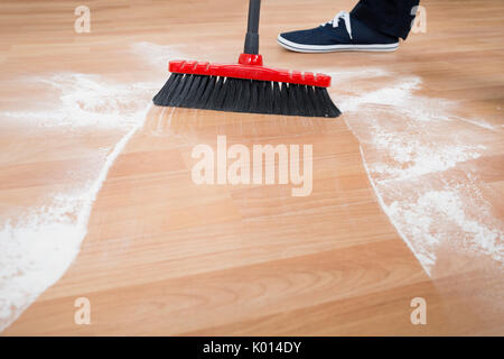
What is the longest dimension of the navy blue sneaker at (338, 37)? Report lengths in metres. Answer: 0.28
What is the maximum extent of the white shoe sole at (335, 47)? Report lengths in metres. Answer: 0.27
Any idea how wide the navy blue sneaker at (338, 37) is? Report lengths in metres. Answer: 0.09
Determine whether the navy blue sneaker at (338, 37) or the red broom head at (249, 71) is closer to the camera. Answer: red broom head
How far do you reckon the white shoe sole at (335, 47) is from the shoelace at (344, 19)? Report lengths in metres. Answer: 0.09
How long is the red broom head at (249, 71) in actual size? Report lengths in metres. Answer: 0.29
